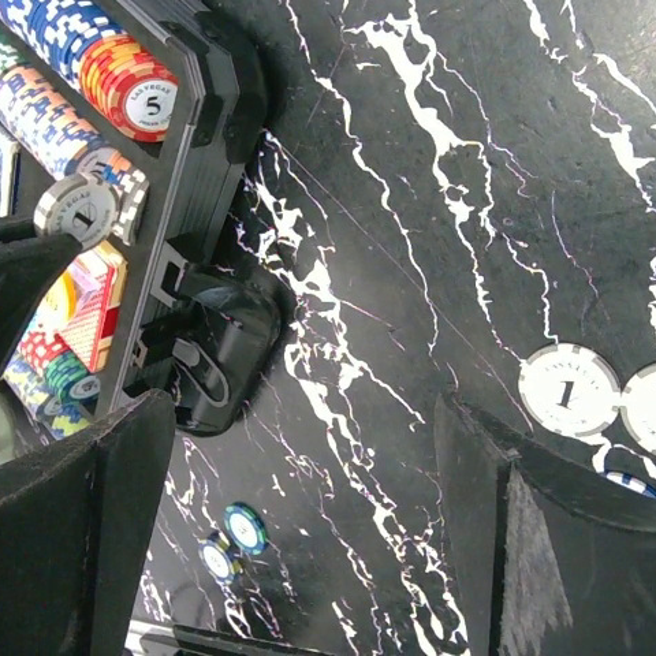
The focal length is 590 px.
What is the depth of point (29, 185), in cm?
34.9
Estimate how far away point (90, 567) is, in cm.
9.9
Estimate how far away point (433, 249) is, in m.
0.26
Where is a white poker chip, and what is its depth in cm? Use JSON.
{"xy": [75, 212], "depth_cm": 25.7}
